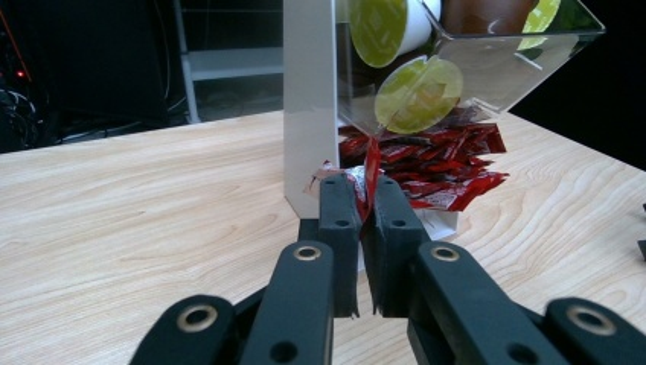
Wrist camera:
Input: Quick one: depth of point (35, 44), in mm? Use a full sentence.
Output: Point (35, 44) appears at a camera distance of 1368 mm.
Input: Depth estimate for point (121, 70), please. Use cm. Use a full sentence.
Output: From the viewpoint of this photo, point (121, 70) is 142.7 cm away.
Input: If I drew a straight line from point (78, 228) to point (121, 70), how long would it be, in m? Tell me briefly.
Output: Straight-line distance, point (78, 228) to point (121, 70): 1.403 m.
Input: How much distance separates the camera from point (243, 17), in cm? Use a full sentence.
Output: In this image, the depth of point (243, 17) is roughly 172.6 cm.
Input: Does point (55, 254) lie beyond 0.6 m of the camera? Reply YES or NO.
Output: NO
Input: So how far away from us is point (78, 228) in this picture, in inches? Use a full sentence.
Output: The camera is separated from point (78, 228) by 12.0 in.
